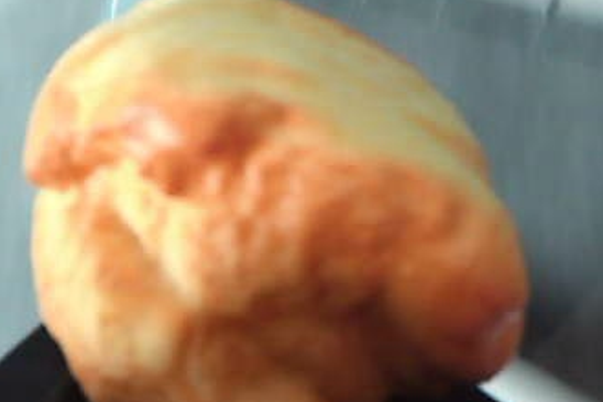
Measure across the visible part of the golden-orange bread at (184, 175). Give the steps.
Real span ≈ 4.8 cm
Opposite edges: (65, 55), (401, 392)
Span in pixels = √((401 − 65)² + (392 − 55)²) = 476 px
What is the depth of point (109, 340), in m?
0.07
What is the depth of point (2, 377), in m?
0.09
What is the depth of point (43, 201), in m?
0.08
